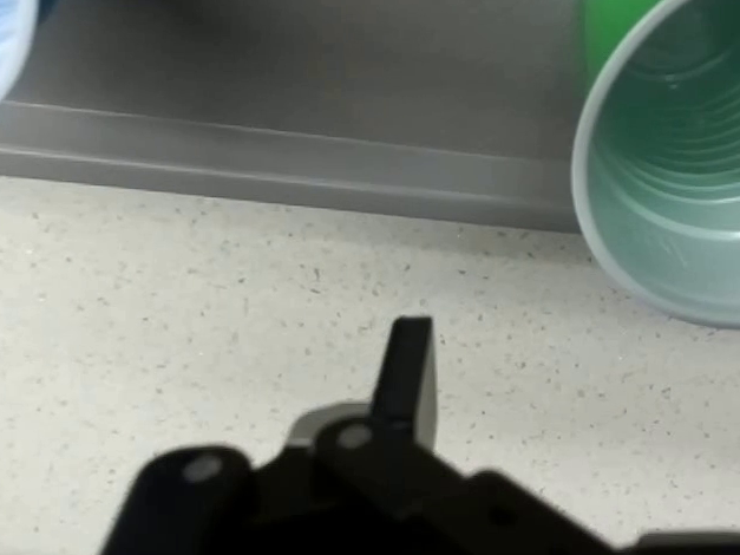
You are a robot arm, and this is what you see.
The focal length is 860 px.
closer: the surface at (521, 43) or the surface at (567, 504): The surface at (521, 43)
the smooth grey tray at pixel (354, 49) observed depth: 29 centimeters
the surface at (292, 17) observed depth: 29 centimeters
range to the surface at (213, 168): 31 centimeters
the surface at (170, 148) distance from viewpoint: 31 centimeters
depth separation the surface at (303, 155) to the surface at (523, 469): 9 centimeters
straight-line distance the surface at (523, 469) to the smooth grey tray at pixel (354, 49): 22 centimeters
distance from the surface at (303, 155) to the surface at (521, 43): 9 centimeters
